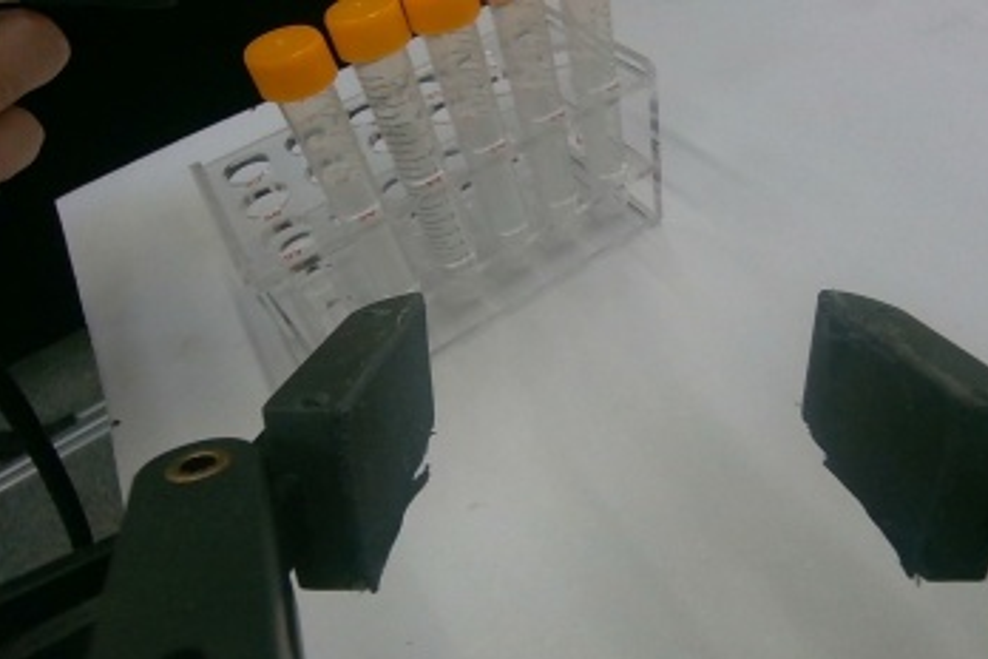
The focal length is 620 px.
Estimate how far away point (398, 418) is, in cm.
8.7
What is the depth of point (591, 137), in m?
0.228
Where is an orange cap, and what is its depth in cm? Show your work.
Position in the image: (291, 61)
Edges: (252, 80), (328, 47)
Span in pixels = √((328 − 252)² + (80 − 47)²) = 83 px
Physical span ≈ 2.1 cm
Distance from the camera = focal length × physical span ÷ span in pixels = 620 × 2.1 ÷ 83 = 15.7 cm
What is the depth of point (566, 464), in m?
0.207
